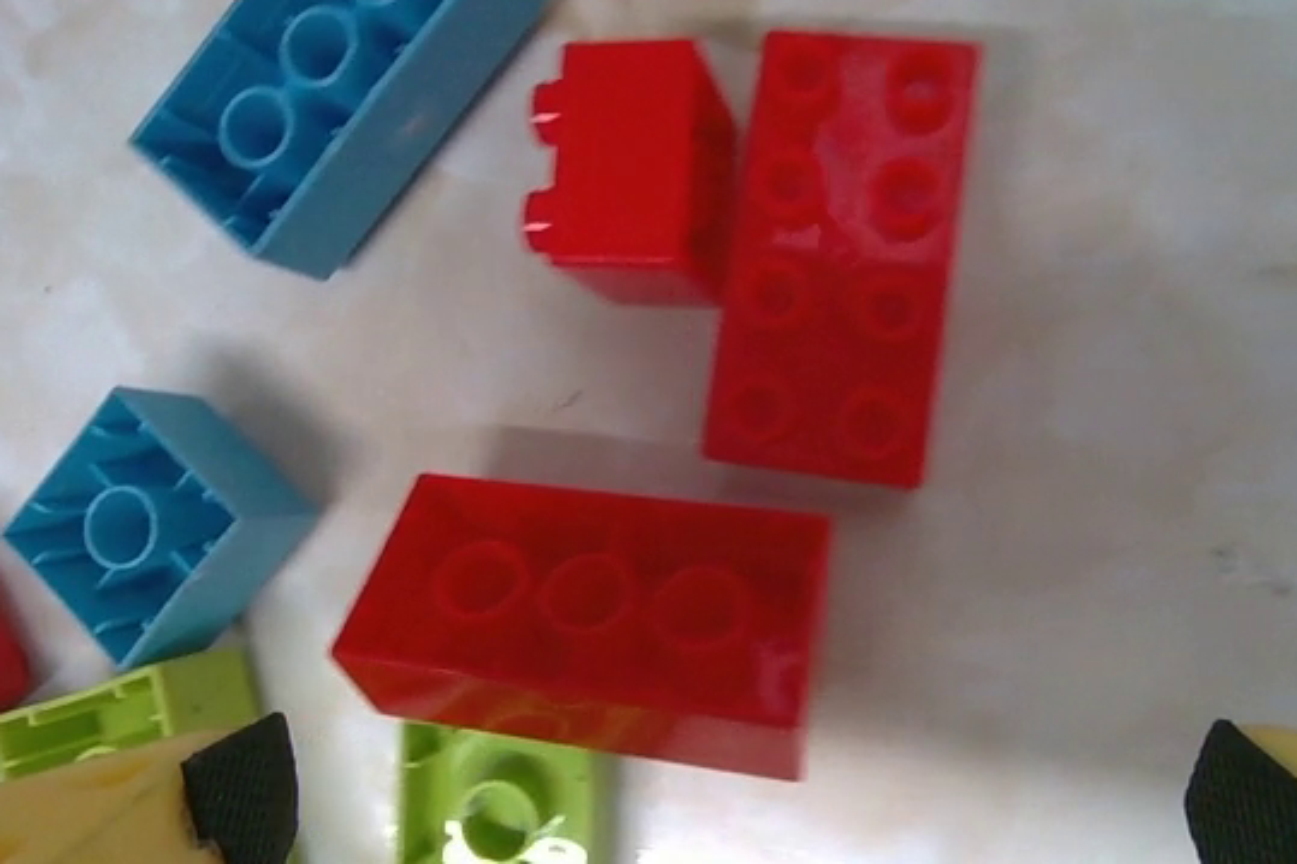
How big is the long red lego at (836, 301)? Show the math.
Real size ≈ 6.2 cm
Edges: (811, 474), (874, 40)
Size in the image = √((874 − 811)² + (474 − 40)²) = 439 px
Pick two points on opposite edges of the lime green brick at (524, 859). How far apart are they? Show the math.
Real size ≈ 3.3 cm
Edges: (397, 853), (606, 863)
Size in the image = √((606 − 397)² + (863 − 853)²) = 209 px
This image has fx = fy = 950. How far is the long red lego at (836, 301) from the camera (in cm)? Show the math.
Distance = focal length × real size / size in the image = 950 × 6.2 / 439 = 13.4 cm
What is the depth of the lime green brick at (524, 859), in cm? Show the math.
Distance = focal length × real size / size in the image = 950 × 3.3 / 209 = 15.0 cm
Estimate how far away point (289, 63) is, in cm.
14.7
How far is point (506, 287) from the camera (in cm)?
16.3
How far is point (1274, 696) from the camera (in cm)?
13.6
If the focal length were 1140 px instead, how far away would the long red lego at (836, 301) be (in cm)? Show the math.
Distance = focal length × real size / size in the image = 1140 × 6.2 / 439 = 16.1 cm
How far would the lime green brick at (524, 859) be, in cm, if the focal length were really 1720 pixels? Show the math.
Distance = focal length × real size / size in the image = 1720 × 3.3 / 209 = 27.2 cm
